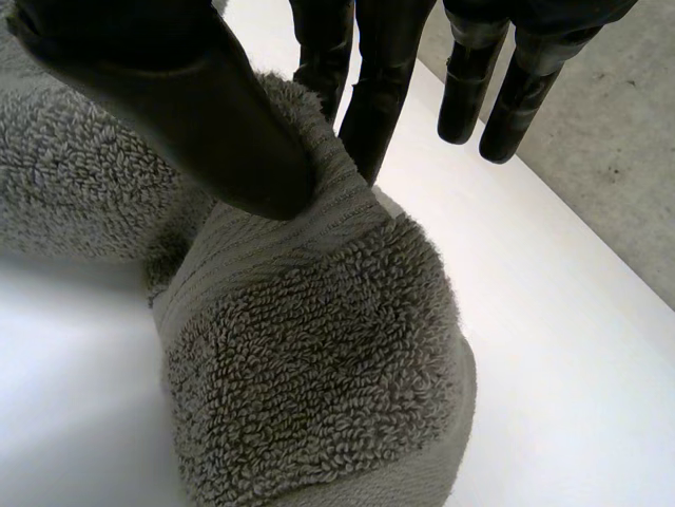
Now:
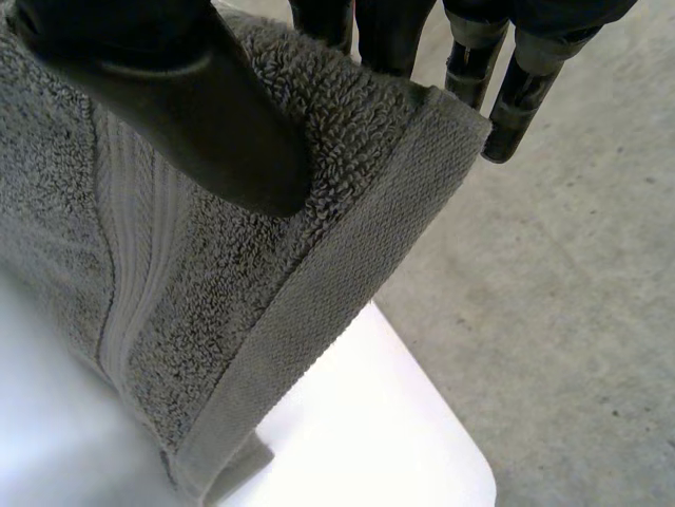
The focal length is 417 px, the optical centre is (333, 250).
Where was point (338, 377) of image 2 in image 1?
[623, 351]
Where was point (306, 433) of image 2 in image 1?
[626, 429]
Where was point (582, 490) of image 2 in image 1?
out of view
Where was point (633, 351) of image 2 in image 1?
out of view
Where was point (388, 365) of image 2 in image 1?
[664, 332]
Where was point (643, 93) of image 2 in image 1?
out of view
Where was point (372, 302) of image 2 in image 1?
[612, 253]
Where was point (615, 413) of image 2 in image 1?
out of view
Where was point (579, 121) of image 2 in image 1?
out of view
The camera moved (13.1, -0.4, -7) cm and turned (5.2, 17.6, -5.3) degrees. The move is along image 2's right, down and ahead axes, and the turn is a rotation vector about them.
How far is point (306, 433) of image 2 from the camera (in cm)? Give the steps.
Same point in image 1: (626, 429)
Lens distortion: small
Corrected for the turn = (626, 429) rotated by (-5.2, -17.6, 5.3) degrees = (456, 465)
Disparity in x = 456 − 306 = 150 px
Pixels from centre = 456 − 333 = 123 px
Depth = (focal length × move right − pixels from centre × move ahead) ÷ disparity = (417 × 13.1 − 123 × (-7)) ÷ 150 = (5462.7 − (-861)) ÷ 150 = 6323.7 ÷ 150 = 42.2 cm
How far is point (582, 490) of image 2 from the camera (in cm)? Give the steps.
Same point in image 1: out of view, so can't triangulate
Depth by eye ≈ 63.2 cm
